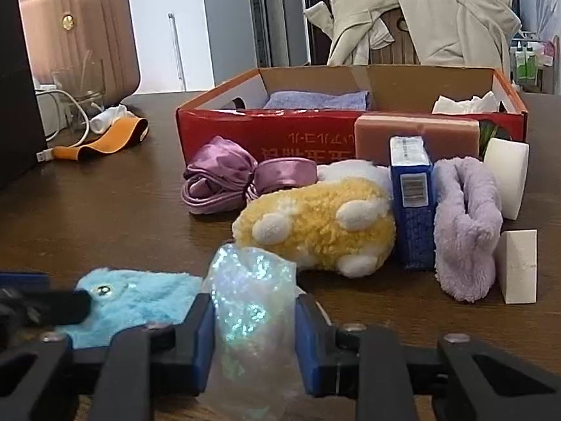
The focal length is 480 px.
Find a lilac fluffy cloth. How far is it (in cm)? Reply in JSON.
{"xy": [468, 217], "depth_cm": 25.0}
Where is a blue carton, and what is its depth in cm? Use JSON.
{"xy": [411, 165], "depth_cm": 26.9}
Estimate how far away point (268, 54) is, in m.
4.130
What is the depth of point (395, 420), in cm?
6.3
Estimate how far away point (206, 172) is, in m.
0.384
